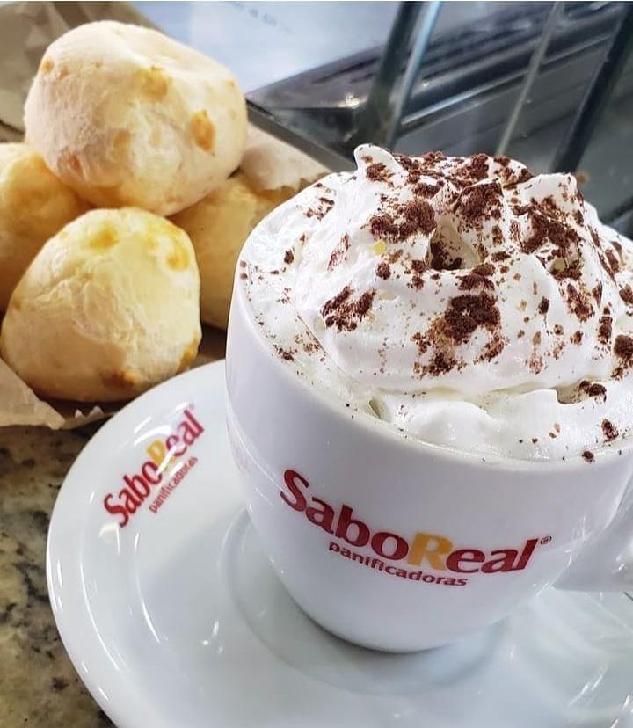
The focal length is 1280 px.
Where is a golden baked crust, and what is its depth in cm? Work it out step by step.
Pixel: (135, 117)
Endpoints: (33, 82), (241, 156)
Apparent size = √((241 - 33)² + (156 - 82)²) = 221 px
Actual size ≈ 5.9 cm
Distance = focal length · actual size / apparent size = 1280 · 5.9 / 221 = 34.2 cm
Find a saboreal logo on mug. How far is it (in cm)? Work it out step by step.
Pixel: (401, 546)
Endpoints: (282, 498), (525, 567)
Apparent size = √((525 - 282)² + (567 - 498)²) = 253 px
Actual size ≈ 4.6 cm
Distance = focal length · actual size / apparent size = 1280 · 4.6 / 253 = 23.3 cm
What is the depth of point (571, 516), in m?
0.231
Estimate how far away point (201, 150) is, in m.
0.352
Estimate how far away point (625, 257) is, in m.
0.266
